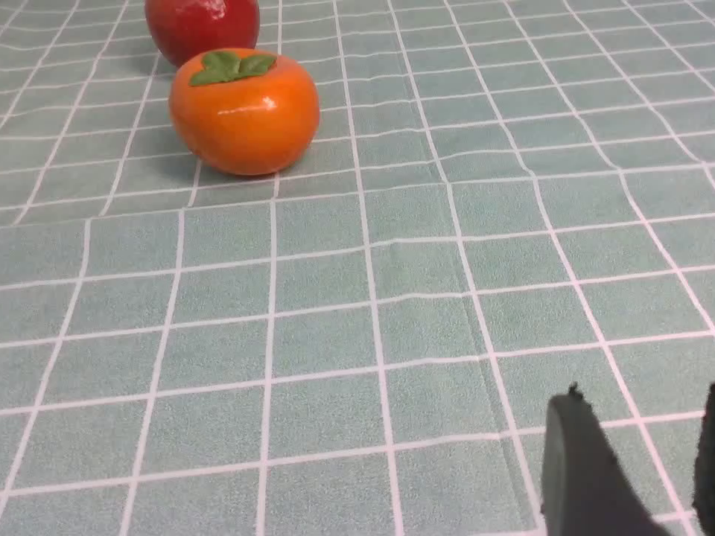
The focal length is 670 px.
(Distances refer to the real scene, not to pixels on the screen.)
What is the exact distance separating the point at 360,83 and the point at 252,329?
0.248 m

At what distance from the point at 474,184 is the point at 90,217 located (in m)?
0.218

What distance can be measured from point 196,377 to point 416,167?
7.34 inches

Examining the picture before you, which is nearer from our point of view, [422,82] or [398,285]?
[398,285]

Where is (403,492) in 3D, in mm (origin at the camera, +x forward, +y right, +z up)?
(244, 17, -82)

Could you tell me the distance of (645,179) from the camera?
376mm

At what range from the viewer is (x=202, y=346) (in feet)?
1.014

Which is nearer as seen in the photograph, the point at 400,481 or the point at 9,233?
the point at 400,481

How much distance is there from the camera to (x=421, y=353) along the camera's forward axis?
0.963ft

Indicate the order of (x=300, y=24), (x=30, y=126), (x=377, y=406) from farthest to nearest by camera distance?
(x=300, y=24)
(x=30, y=126)
(x=377, y=406)

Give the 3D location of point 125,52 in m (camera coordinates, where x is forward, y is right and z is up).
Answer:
(0.570, -0.191, 0.178)

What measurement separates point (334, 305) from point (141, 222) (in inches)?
5.16

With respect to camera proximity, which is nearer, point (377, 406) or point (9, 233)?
point (377, 406)

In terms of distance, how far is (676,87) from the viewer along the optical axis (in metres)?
0.451

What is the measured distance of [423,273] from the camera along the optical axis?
1.091 feet

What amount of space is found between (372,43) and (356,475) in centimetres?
39.2

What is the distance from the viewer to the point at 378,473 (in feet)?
0.824

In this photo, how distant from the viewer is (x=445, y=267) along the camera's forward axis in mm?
335

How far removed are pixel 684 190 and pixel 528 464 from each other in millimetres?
200

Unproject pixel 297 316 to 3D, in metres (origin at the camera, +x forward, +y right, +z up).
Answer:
(0.318, -0.028, -0.023)

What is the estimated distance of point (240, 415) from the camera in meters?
0.277

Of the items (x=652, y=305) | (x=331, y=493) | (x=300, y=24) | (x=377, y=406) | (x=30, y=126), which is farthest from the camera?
(x=300, y=24)

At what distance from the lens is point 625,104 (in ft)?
1.446
